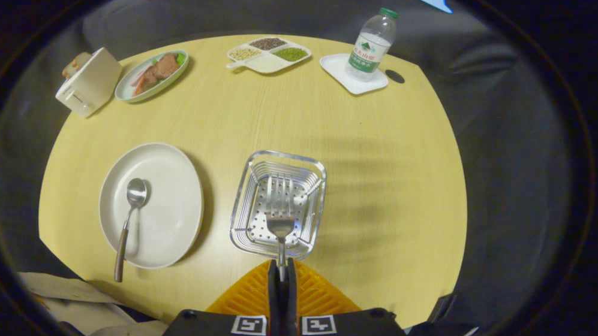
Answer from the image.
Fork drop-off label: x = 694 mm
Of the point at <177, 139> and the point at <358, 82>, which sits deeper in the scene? The point at <358, 82>.
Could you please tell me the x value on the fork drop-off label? 694 mm
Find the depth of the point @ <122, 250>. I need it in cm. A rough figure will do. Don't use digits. Eighteen centimetres.
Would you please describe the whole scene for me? A gripper reaches in from the bottom of the view, with a fork in front of it over a metal basket. A plate with a spoon on it sits to the left. Along the far side of the table are a white container, dishes of food and a bottle standing on a square white dish.
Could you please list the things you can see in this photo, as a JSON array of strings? ["table", "round plate", "spoon", "metal basket", "fork", "bottle with a green cap", "square white dish", "divided dish with food in its sections", "oval dish of food", "white container", "gripper"]
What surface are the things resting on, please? They are on a light, yellowish wood-toned table with rounded edges.
